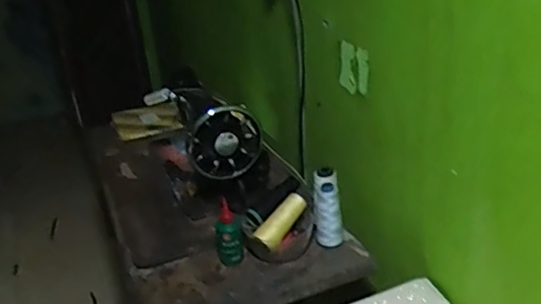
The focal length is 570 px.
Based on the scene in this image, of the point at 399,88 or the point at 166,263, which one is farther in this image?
the point at 166,263

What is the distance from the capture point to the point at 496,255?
71.0cm

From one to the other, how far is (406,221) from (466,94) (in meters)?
0.263

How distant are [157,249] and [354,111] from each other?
42.7 centimetres

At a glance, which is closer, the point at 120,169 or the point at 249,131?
the point at 249,131

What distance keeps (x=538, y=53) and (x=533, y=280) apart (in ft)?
0.859

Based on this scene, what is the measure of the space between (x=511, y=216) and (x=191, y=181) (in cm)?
64.9

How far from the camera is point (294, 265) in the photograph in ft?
3.113

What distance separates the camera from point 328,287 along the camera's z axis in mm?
909

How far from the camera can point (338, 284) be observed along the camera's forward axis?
0.915 m

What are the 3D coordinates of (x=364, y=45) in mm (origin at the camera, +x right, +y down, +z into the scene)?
(150, -169, 905)

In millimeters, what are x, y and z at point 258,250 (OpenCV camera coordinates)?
(-20, 165, 948)

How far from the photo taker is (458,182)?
743 millimetres

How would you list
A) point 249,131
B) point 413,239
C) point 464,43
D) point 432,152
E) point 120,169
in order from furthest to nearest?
point 120,169 > point 249,131 > point 413,239 > point 432,152 > point 464,43

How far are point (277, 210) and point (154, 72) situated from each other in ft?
5.686

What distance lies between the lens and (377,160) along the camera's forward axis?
93.8 cm

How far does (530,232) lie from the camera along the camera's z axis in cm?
64.1

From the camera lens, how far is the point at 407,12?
780 millimetres

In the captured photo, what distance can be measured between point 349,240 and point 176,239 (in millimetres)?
306

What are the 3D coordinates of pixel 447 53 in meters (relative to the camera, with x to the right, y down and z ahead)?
(0.224, -0.125, 0.721)

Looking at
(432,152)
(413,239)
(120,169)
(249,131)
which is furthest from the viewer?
(120,169)

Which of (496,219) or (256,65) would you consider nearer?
(496,219)

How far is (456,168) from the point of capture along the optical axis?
29.28 inches
